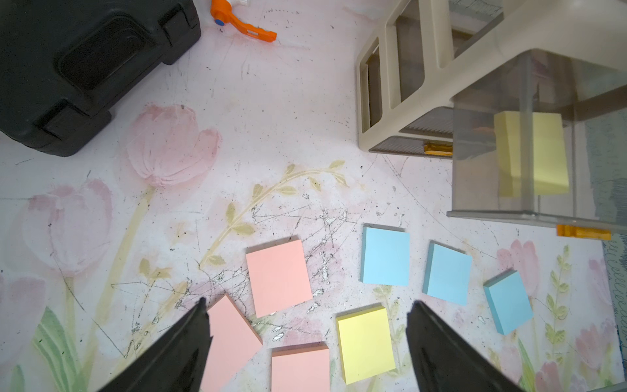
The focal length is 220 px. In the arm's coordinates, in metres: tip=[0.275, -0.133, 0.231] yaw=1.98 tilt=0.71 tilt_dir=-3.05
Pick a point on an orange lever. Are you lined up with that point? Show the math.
Orange lever: pixel (223, 15)
Where the gripper would land if it went straight down: (269, 262)
Error right in the image ≈ -0.077 m
Error up in the image ≈ 0.321 m
Image right, in the arm's axes = (cos(yaw), sin(yaw)) = (cos(1.98), sin(1.98)) = (-0.398, 0.917)
Image up, in the arm's axes = (-sin(yaw), cos(yaw)) = (-0.917, -0.398)
Move = error right * image right + error up * image up = -0.077 * (-0.398, 0.917) + 0.321 * (-0.917, -0.398) = (-0.264, -0.198) m
Goal = tip + move = (0.275, -0.133) + (-0.264, -0.198) = (0.011, -0.331) m
Distance to move = sqrt((-0.264)^2 + (-0.198)^2) = 0.330 m
Lined up (within 0.02 m)? 0.330 >= 0.02, so no
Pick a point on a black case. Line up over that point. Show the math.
Black case: pixel (79, 49)
Where the gripper would land if it went straight down: (269, 262)
Error right in the image ≈ -0.210 m
Error up in the image ≈ 0.213 m
Image right, in the arm's axes = (cos(yaw), sin(yaw)) = (cos(1.98), sin(1.98)) = (-0.398, 0.917)
Image up, in the arm's axes = (-sin(yaw), cos(yaw)) = (-0.917, -0.398)
Move = error right * image right + error up * image up = -0.210 * (-0.398, 0.917) + 0.213 * (-0.917, -0.398) = (-0.112, -0.277) m
Goal = tip + move = (0.275, -0.133) + (-0.112, -0.277) = (0.163, -0.410) m
Distance to move = sqrt((-0.112)^2 + (-0.277)^2) = 0.299 m
Lined up before moving (within 0.02 m)? 0.299 >= 0.02, so no
